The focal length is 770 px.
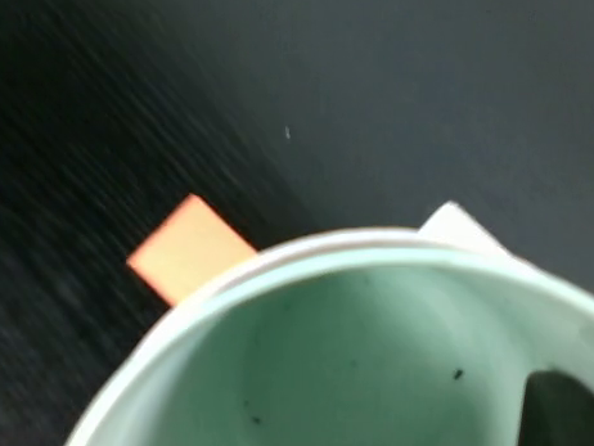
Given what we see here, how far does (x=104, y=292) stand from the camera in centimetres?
35.4

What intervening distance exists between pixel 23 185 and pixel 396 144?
176mm

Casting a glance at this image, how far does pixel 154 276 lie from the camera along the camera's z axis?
0.350 meters

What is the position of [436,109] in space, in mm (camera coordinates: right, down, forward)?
(67, -55, 375)

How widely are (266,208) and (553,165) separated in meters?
0.138

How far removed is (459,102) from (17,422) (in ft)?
0.825

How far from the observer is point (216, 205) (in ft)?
1.188

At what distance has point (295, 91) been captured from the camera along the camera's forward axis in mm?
372

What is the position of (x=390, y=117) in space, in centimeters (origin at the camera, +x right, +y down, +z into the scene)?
(4.5, -5.1, 37.3)

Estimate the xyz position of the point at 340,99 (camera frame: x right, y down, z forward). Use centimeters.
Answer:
(2.1, -5.9, 37.3)

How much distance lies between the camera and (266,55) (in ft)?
1.227

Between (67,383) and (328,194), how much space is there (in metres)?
0.146

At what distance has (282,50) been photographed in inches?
14.76

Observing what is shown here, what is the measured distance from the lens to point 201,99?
36.9cm

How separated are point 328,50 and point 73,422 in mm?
209

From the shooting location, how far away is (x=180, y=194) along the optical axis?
36.2 centimetres

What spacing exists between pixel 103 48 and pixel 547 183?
0.221 m

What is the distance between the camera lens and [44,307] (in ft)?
1.153
